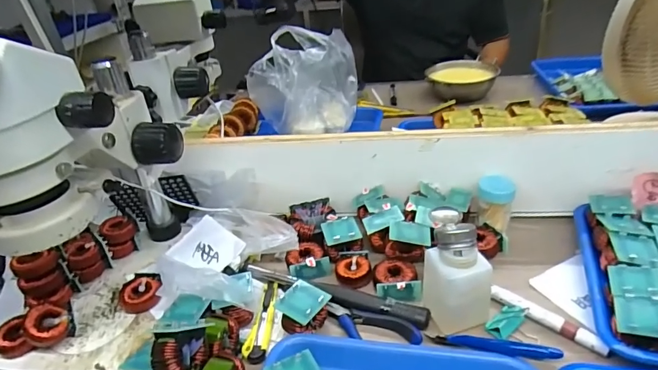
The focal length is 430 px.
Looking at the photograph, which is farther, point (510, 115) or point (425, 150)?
point (510, 115)

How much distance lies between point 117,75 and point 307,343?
0.373 m

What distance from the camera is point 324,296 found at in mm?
450

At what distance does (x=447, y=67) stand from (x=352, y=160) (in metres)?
0.608

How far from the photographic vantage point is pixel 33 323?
1.436ft

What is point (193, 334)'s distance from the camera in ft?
1.269

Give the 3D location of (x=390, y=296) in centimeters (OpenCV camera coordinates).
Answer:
(6.9, 12.6, 48.0)

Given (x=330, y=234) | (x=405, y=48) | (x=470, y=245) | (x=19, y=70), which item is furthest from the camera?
(x=405, y=48)

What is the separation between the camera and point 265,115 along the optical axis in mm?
828

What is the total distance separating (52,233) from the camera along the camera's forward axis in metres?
0.375

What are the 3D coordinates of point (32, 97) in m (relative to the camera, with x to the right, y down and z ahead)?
(-0.234, -0.070, 0.337)

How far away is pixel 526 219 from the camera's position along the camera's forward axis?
1.960 ft

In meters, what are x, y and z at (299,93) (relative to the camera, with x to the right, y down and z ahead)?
(-0.052, -0.165, 0.768)

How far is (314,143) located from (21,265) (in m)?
0.374

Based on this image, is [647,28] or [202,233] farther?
[647,28]

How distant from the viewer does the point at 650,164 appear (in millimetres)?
538

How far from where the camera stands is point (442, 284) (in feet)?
1.411

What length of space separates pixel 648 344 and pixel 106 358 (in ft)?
1.718

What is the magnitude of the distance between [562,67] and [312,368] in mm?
1003

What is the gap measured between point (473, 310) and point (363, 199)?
0.717 feet

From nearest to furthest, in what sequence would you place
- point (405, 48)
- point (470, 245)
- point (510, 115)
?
point (470, 245) → point (510, 115) → point (405, 48)

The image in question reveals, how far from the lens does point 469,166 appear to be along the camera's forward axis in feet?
1.924
